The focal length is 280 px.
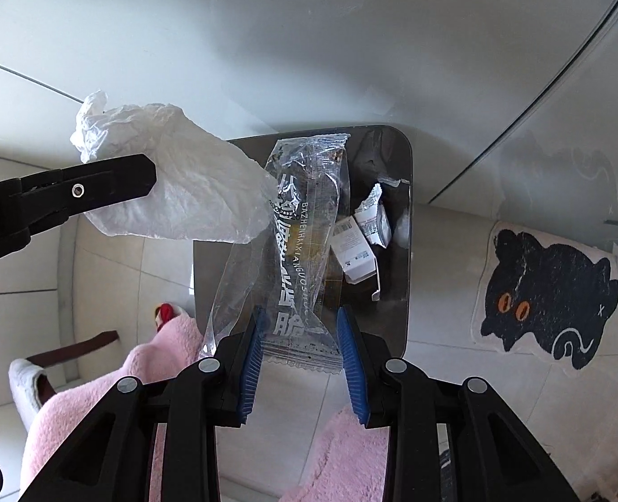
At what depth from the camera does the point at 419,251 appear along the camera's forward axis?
0.540 meters

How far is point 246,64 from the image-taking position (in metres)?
0.143

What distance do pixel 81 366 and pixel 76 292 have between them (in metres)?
0.344

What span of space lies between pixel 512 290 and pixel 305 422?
0.585 m

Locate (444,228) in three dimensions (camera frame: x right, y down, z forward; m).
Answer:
(0.284, -0.046, 0.529)

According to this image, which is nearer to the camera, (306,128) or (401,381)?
(401,381)

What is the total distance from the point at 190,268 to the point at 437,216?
0.606m

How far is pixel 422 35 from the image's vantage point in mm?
91

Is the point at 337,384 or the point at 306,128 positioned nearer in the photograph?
the point at 306,128

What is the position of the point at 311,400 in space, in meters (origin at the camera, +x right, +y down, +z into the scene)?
(0.010, 0.361, 0.595)

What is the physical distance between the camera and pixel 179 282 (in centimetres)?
67.9

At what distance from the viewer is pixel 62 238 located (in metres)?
0.724

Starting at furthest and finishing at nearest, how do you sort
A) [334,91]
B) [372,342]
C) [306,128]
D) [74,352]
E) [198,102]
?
[74,352], [306,128], [198,102], [334,91], [372,342]

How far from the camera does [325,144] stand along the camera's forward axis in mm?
136

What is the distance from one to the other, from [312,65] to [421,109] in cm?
8.2

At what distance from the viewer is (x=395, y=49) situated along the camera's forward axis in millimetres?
108

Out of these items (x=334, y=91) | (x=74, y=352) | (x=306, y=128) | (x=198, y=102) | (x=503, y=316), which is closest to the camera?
(x=334, y=91)

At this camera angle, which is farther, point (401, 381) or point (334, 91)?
point (334, 91)

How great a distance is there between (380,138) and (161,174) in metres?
0.166

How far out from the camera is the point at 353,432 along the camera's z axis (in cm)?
38.6

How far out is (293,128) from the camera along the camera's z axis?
9.61 inches

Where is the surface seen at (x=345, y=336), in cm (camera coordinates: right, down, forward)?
(1.4, 3.2, 10.1)

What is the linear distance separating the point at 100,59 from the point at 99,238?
0.872m
